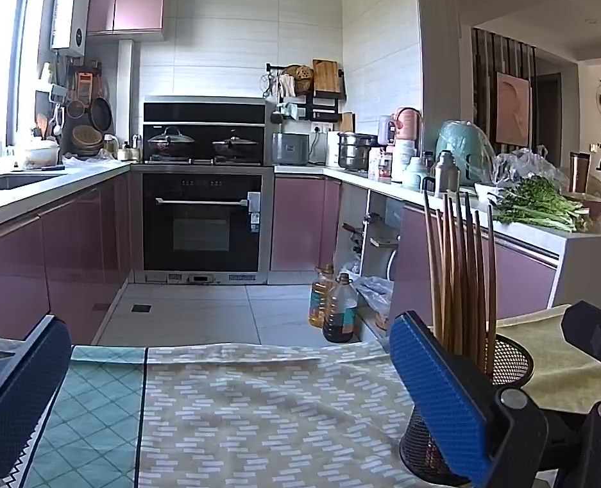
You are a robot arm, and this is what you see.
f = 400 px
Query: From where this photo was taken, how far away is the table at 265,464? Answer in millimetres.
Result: 273 mm
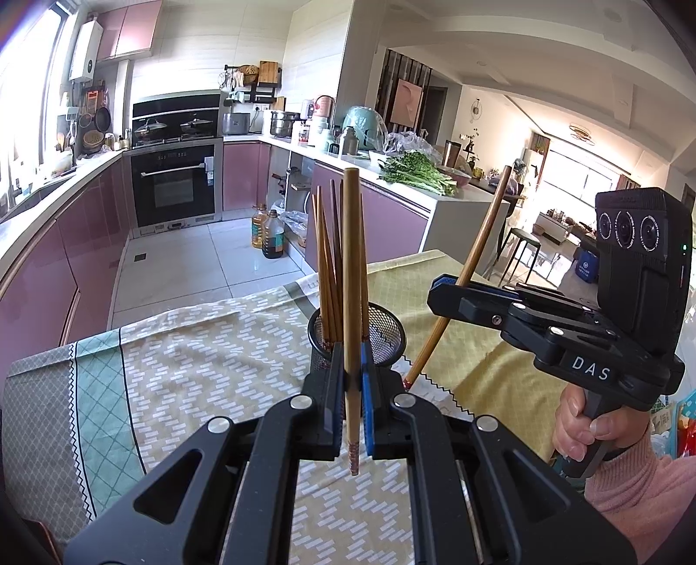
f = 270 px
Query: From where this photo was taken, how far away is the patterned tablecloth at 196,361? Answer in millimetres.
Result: 276 mm
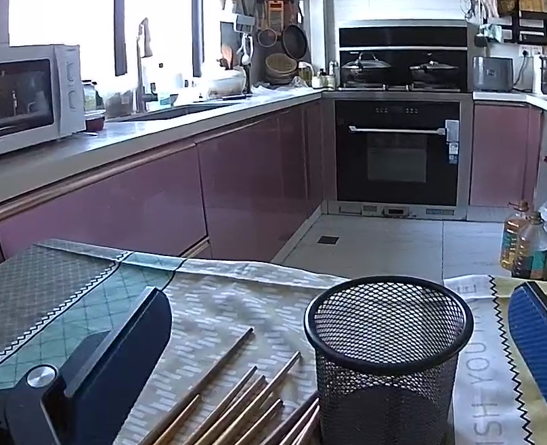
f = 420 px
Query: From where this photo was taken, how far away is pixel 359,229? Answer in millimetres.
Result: 2399 mm
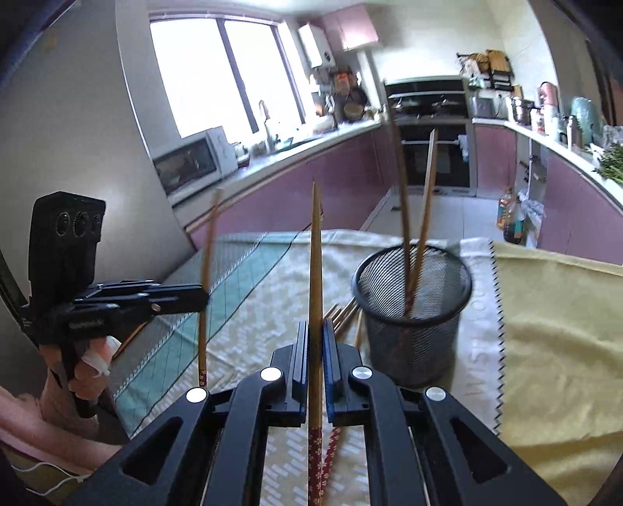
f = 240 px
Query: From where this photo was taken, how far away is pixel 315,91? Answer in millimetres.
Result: 1879 mm
